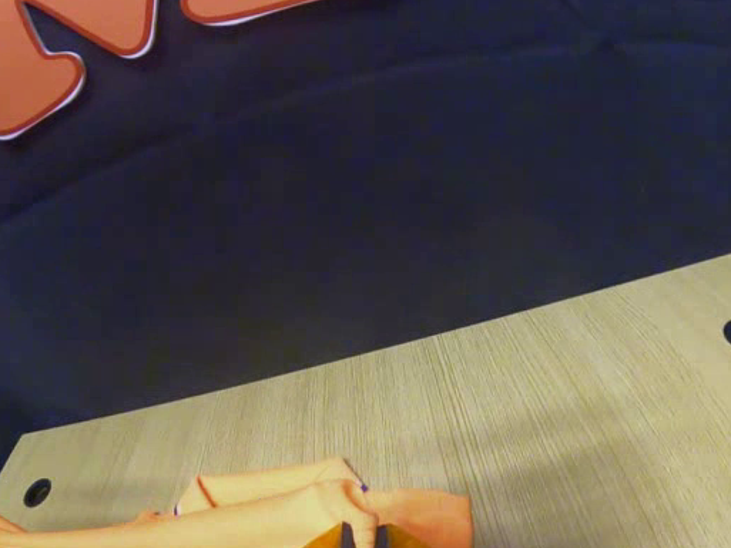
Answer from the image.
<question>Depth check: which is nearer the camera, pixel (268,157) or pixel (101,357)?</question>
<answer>pixel (268,157)</answer>
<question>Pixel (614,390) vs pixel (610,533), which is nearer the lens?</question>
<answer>pixel (610,533)</answer>
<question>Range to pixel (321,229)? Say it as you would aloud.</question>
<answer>fifteen inches</answer>
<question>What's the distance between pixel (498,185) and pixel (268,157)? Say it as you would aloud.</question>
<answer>seven inches</answer>
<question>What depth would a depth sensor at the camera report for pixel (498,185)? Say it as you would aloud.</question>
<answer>fourteen inches</answer>
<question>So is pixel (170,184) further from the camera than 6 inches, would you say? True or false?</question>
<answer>true</answer>
